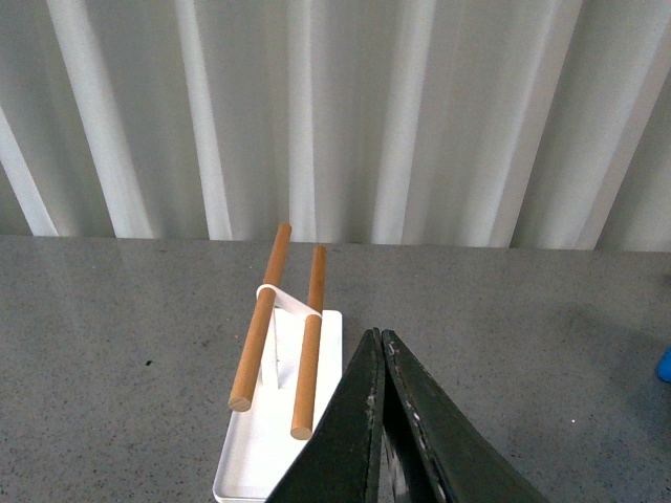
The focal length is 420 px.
By what amount is pixel x=74, y=186 deeper than pixel x=150, y=400? Answer in a sentence. The range offset of pixel x=74, y=186 beyond pixel x=150, y=400 is 27.0 cm.
Less than 39 cm from the camera: is that where pixel x=562, y=81 is? Write 1 for yes and 0 for no. 0
What is the distance between pixel x=273, y=63 and pixel x=74, y=186, measured point to point? Answer in a sentence. The direct distance between pixel x=273, y=63 and pixel x=74, y=186 works out to 39.4 cm.
